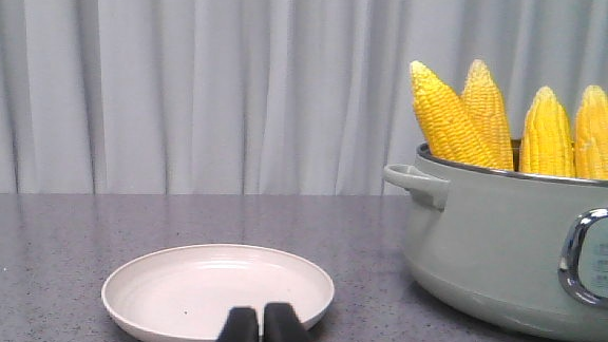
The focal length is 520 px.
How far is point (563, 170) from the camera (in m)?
0.498
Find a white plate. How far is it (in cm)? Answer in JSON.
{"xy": [219, 295], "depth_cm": 47.2}
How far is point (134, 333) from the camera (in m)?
0.378
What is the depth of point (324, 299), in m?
0.437
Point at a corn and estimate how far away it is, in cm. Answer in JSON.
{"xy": [460, 115], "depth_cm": 47.2}
